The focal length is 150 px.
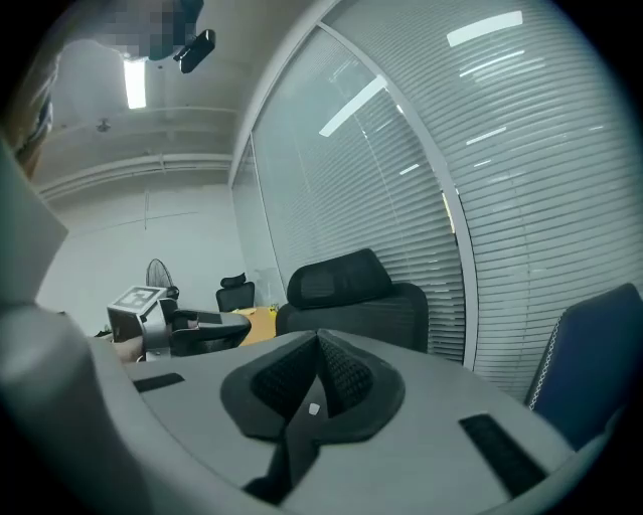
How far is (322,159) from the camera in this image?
61.3cm

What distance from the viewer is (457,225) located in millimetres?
304

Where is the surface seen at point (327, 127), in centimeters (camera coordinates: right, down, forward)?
(2.7, -57.6, 54.6)

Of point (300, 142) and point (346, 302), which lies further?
point (300, 142)

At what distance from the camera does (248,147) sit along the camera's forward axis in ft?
4.116

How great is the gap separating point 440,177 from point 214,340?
573 mm

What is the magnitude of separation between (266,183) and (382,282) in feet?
3.503

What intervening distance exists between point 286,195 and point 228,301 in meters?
1.386

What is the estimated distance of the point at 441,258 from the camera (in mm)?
369

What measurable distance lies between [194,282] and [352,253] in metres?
2.068

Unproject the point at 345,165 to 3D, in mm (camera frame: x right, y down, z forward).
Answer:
(95, -360, 535)

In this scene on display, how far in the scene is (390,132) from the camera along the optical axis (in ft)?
1.239

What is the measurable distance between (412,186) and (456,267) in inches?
10.40

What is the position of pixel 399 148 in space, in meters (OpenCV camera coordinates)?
(0.243, -0.337, 0.377)

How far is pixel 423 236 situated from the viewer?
397 mm

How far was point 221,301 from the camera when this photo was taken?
153.4cm

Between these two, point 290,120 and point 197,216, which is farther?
point 197,216

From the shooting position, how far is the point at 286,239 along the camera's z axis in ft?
3.151

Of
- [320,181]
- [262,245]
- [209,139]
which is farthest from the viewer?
[209,139]

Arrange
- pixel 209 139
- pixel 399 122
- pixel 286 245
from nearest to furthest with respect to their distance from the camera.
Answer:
pixel 399 122, pixel 286 245, pixel 209 139

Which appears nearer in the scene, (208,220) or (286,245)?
(286,245)

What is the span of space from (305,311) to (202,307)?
73.27 inches

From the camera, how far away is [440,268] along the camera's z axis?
37.5cm
